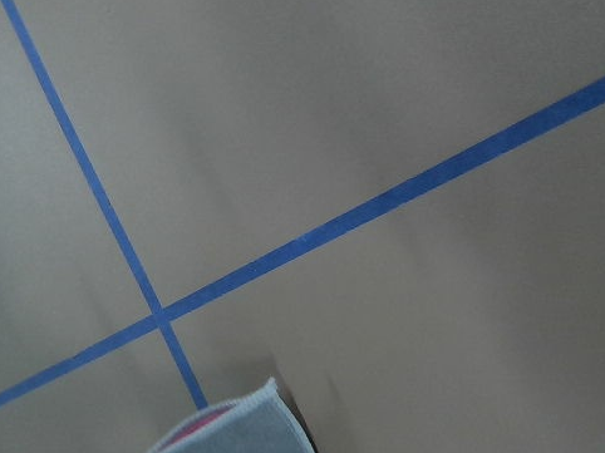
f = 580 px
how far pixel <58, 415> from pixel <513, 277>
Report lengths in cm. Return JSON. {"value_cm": 36}
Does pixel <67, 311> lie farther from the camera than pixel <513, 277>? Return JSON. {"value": true}
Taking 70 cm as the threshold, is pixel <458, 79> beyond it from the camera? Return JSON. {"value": false}
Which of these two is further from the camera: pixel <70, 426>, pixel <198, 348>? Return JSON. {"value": "pixel <70, 426>"}
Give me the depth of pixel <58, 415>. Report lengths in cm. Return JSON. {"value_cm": 45}
